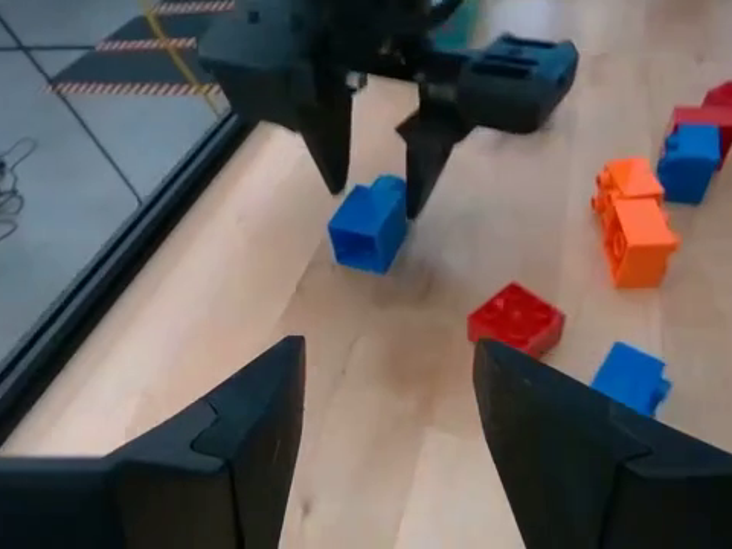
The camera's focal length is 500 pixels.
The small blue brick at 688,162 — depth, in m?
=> 0.263m.
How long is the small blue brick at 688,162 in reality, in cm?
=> 4.3cm.
